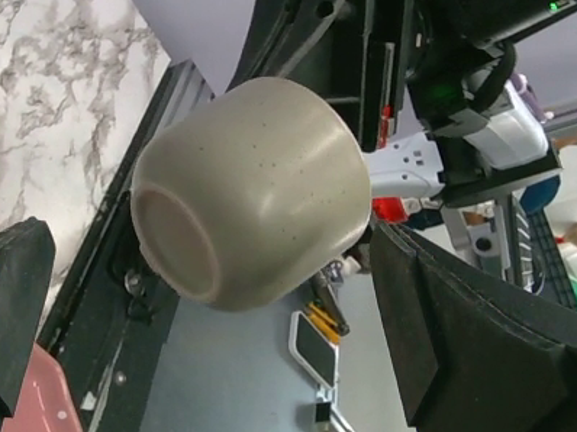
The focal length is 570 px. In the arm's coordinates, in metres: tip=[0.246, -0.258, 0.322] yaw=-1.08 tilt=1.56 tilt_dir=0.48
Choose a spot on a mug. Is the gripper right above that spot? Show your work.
Mug: pixel (252, 187)
Going straight down, the gripper lands at: (209, 235)
Gap right in the image ≈ -0.002 m
Gap up in the image ≈ 0.009 m
Image right, in the arm's axes = (cos(yaw), sin(yaw)) = (cos(-1.08), sin(-1.08)) = (0.471, -0.882)
Image up, in the arm's axes = (-sin(yaw), cos(yaw)) = (0.882, 0.471)
Move = gap right × image right + gap up × image up = -0.002 × (0.471, -0.882) + 0.009 × (0.882, 0.471) = (0.007, 0.006) m
Target = tip + move = (0.246, -0.258) + (0.007, 0.006) = (0.253, -0.252) m
Length of the move = √(0.007² + 0.006²) = 0.009 m
Lined up (within 0.02 m)? 0.009 < 0.02, so yes
